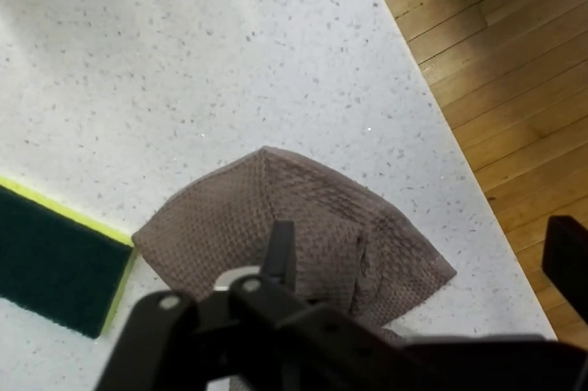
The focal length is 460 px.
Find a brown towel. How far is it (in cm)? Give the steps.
Pixel: (372, 268)
Edge pixels: (158, 211), (442, 257)
Apparent size = √((442 - 158)² + (257 - 211)²) = 288 px
Real size ≈ 17.8 cm
Depth = focal length · real size / apparent size = 460 · 17.8 / 288 = 28.4 cm
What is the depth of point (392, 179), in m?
0.281
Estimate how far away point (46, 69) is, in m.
0.287
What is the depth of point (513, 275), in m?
0.286
